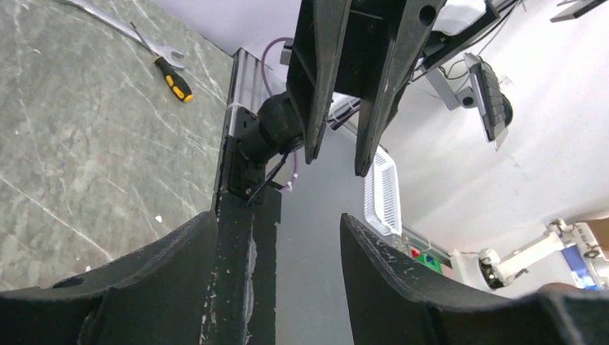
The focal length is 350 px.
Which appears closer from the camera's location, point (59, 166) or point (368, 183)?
point (59, 166)

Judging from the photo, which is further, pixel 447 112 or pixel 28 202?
pixel 447 112

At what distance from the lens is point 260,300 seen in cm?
50.0

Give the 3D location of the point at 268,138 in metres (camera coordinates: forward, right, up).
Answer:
(0.575, -0.059, 0.056)

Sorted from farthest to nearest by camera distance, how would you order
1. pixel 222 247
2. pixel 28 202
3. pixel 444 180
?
pixel 444 180 → pixel 222 247 → pixel 28 202

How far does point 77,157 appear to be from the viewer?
16.19 inches

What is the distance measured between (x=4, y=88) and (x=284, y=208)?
1.402 ft

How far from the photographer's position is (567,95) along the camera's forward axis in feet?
3.991

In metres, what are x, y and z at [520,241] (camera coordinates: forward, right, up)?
(2.284, 1.386, -0.440)

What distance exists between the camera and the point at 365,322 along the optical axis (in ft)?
0.303

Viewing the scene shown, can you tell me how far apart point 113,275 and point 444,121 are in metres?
1.339

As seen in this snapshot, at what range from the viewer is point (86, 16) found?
0.523 m

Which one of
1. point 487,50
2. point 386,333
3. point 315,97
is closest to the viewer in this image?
point 386,333

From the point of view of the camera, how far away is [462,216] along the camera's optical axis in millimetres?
1947

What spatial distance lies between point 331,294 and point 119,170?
402 mm

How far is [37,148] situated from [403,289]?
451 millimetres

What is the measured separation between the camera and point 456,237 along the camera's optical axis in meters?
2.182

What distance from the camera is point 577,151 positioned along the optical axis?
150.5 cm

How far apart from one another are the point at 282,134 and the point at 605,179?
1871 millimetres

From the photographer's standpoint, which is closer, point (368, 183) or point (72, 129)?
point (72, 129)

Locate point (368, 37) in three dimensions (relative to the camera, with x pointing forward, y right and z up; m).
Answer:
(0.202, 0.036, 0.077)

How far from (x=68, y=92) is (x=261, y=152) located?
286mm

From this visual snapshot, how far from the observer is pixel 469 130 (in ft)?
4.381
